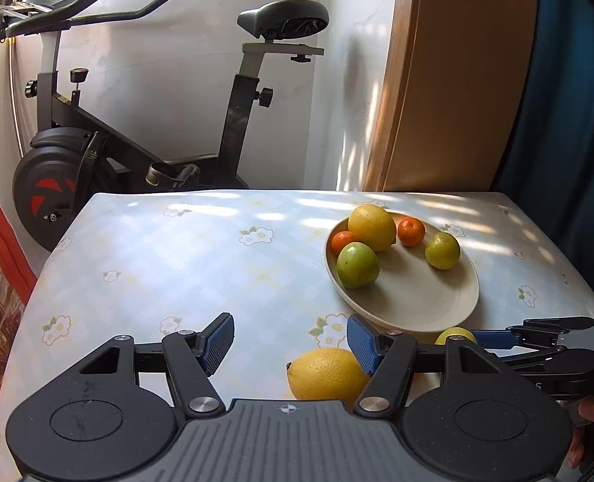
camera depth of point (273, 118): 0.980 meters
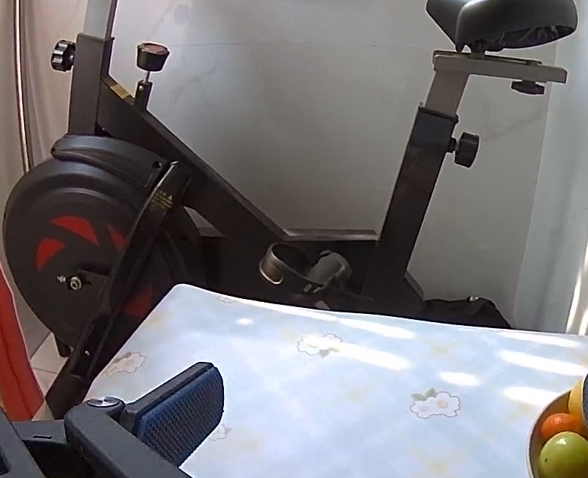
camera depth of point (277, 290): 0.758 meters
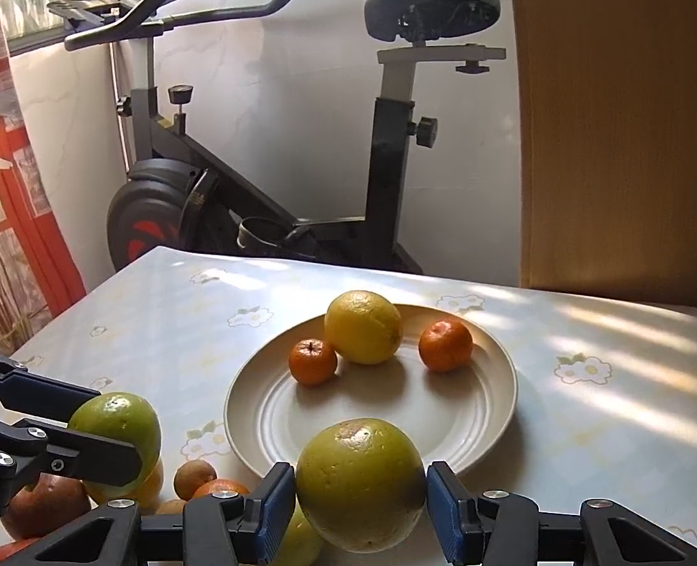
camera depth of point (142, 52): 0.888 meters
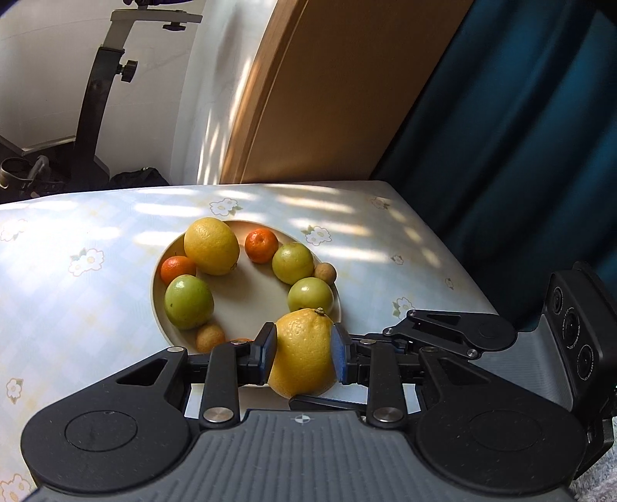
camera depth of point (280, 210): 0.423 meters
